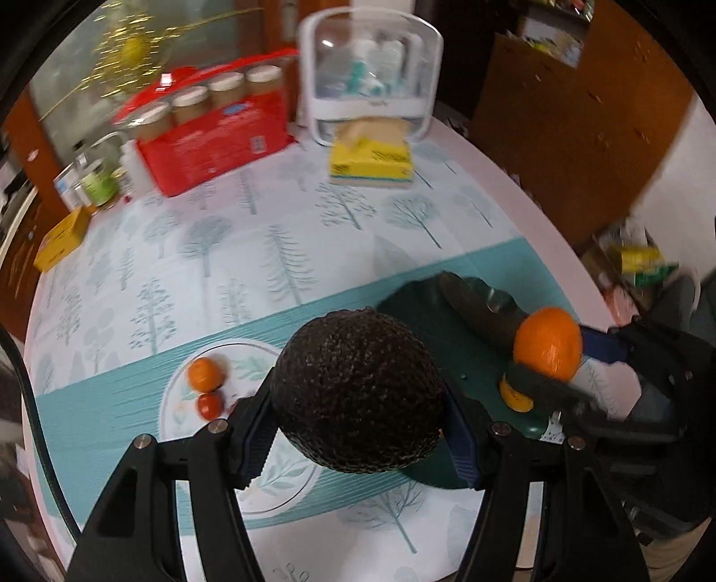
Which is farther away in this picture, the point at 193,310 or the point at 586,224?
The point at 586,224.
How much farther from the viewer is the point at 446,210 than the point at 494,378?
Roughly 5.3 in.
Relative to the point at 380,273, how far back does the point at 539,230 sit?
Roughly 2.5 in.
